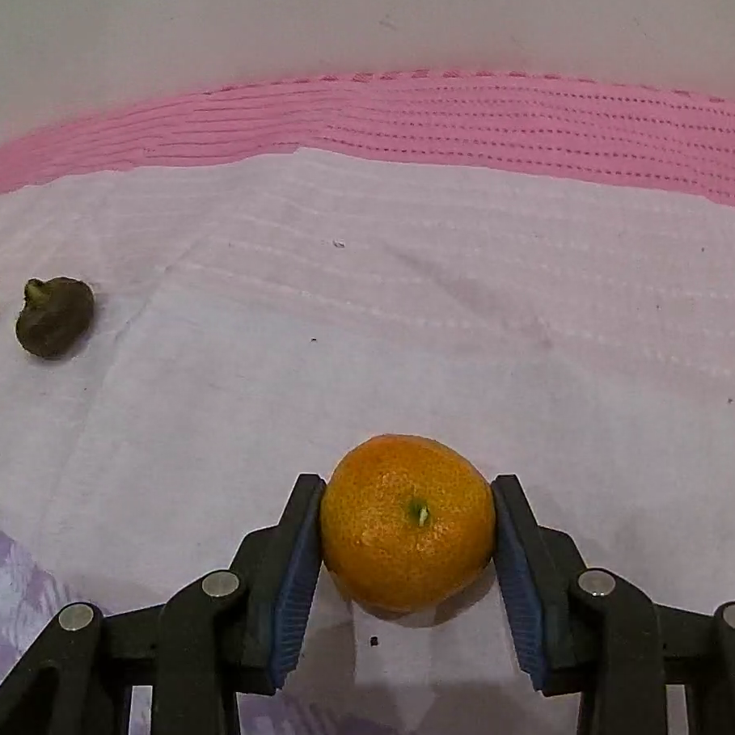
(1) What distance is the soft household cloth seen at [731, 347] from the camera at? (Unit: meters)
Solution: 0.155 m
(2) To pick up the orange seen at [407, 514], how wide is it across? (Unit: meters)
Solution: 0.037 m
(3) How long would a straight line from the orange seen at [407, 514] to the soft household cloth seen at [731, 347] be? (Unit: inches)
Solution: 5.4 in
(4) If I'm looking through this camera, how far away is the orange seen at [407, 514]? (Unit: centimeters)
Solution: 9.7 cm
